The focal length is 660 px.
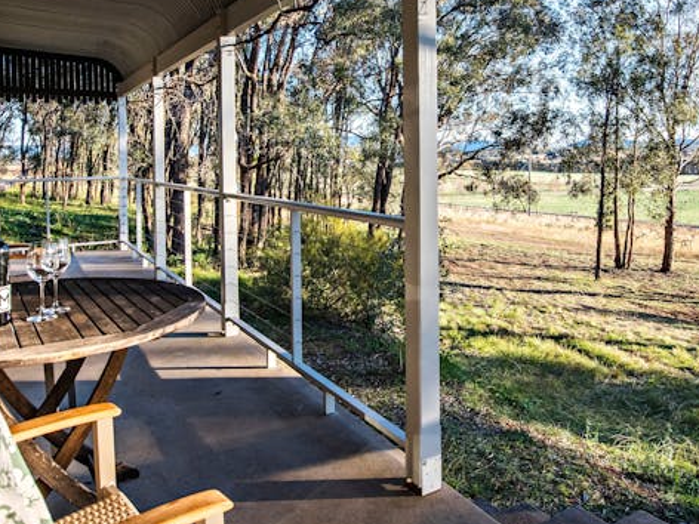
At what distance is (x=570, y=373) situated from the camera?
11.2 m

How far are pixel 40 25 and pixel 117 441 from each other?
468 centimetres

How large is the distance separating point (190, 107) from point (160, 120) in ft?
24.2

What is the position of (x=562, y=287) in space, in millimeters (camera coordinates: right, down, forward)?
(5044, 598, 15628)

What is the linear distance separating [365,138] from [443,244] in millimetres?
2565

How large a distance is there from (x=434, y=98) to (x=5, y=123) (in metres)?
22.3

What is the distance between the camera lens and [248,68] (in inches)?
534

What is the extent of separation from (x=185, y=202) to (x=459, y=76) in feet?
25.1

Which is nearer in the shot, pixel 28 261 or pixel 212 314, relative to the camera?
pixel 28 261

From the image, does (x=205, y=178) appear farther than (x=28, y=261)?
Yes

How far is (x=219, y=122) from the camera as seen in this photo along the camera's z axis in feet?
14.8

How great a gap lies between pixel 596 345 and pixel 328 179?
6.24 metres

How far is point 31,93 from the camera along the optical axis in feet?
25.7

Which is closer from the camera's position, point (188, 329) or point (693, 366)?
point (188, 329)

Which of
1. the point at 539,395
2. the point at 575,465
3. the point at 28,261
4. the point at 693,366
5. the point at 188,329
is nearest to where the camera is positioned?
the point at 28,261

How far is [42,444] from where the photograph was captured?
2.95 m

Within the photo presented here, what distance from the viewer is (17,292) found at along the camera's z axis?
2.56 meters

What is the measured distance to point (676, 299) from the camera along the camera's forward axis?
49.7ft

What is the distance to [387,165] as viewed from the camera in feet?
40.5

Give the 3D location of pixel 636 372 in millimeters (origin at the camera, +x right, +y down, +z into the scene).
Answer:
(4980, 1899, 11534)

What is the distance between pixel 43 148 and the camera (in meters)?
21.1

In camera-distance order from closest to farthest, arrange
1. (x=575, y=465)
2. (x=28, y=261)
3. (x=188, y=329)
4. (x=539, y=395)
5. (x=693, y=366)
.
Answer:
(x=28, y=261) → (x=188, y=329) → (x=575, y=465) → (x=539, y=395) → (x=693, y=366)

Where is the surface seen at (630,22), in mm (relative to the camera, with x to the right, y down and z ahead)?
(6244, -5313, 14086)
